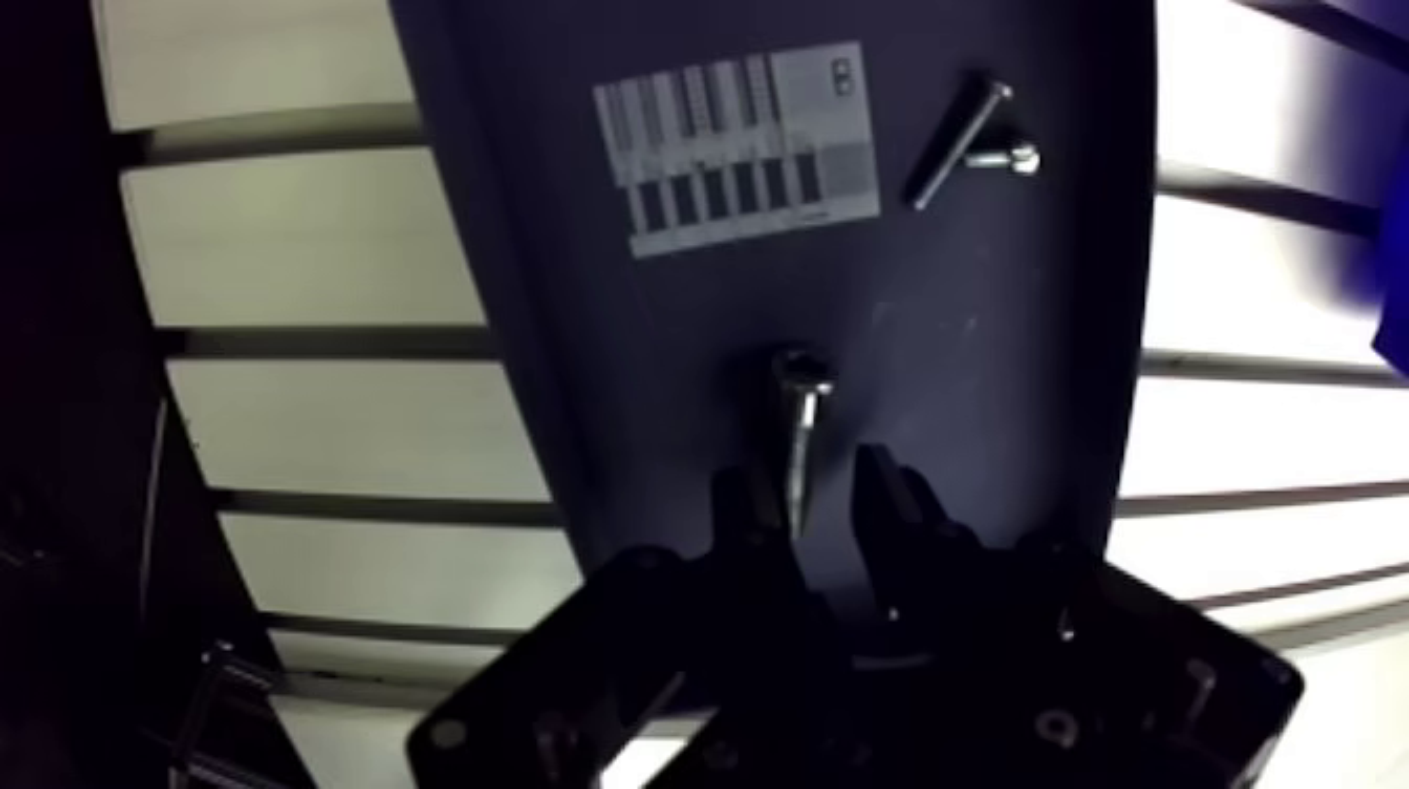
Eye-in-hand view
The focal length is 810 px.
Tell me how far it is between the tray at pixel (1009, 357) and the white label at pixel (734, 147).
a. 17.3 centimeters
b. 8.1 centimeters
b
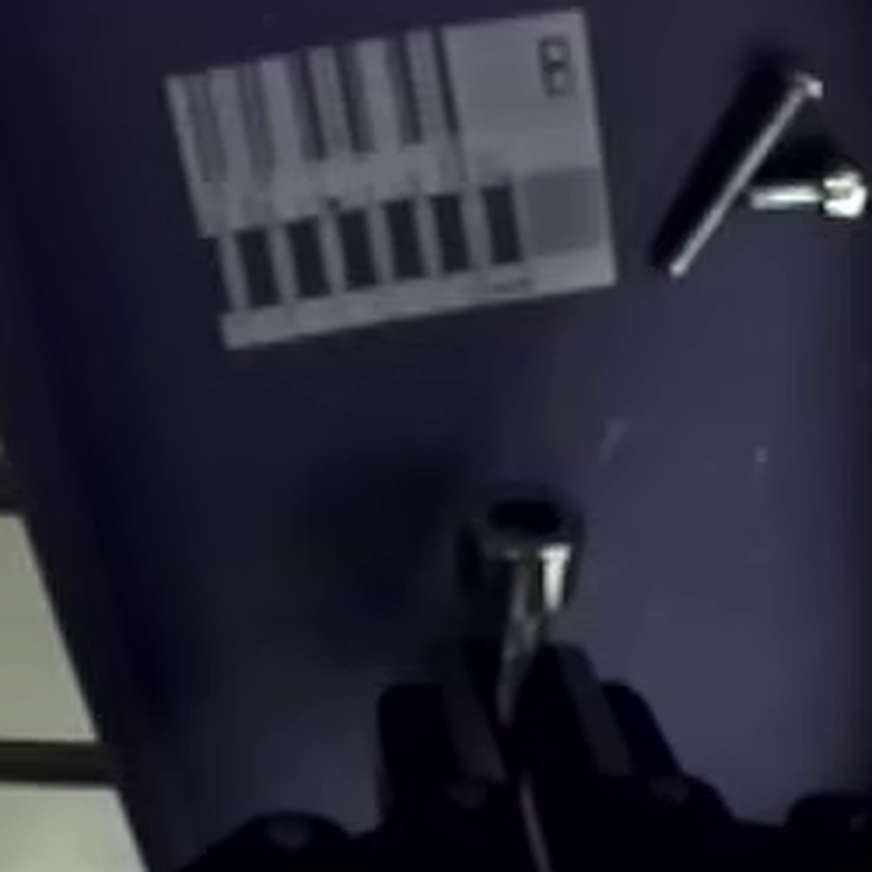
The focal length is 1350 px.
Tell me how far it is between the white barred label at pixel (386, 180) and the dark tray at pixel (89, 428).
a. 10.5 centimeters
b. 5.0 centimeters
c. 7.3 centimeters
b
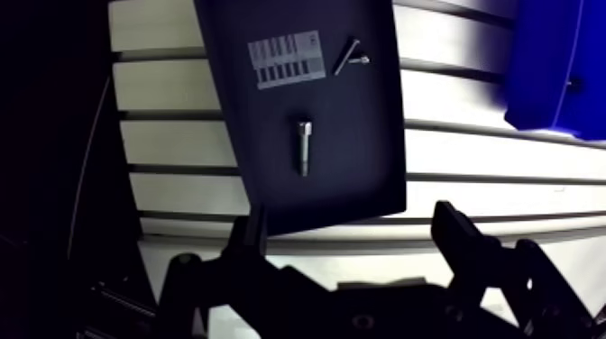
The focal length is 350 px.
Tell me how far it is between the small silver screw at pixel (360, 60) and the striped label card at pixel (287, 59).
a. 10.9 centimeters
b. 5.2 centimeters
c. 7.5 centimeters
b
